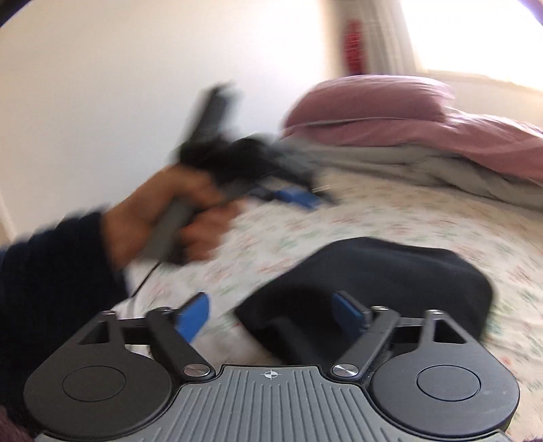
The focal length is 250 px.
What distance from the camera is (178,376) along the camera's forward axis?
0.056m

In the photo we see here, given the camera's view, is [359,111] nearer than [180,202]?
No

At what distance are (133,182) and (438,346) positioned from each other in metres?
1.186

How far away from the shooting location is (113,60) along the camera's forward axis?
73.6 centimetres

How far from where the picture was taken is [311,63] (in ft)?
5.230

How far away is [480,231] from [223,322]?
0.489m

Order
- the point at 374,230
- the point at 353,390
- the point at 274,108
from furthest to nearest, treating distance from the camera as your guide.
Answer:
the point at 274,108 → the point at 374,230 → the point at 353,390

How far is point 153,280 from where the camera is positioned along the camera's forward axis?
42.8 cm

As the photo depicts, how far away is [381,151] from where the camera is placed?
66.1cm

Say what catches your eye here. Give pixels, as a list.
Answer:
- folded black pants (390,282)

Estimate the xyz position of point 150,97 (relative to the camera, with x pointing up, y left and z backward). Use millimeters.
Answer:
(627, 542, -929)

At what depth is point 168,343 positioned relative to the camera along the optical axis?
0.070 metres

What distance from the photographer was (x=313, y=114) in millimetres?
854

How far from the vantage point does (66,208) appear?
80.2 cm

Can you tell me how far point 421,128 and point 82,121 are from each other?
1.210 m

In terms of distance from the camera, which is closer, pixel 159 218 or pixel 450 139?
pixel 159 218

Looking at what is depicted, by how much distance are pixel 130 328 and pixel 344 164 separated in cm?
78.8

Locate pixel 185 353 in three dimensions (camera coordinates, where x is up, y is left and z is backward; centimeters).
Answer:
(-3.4, 2.5, -6.5)
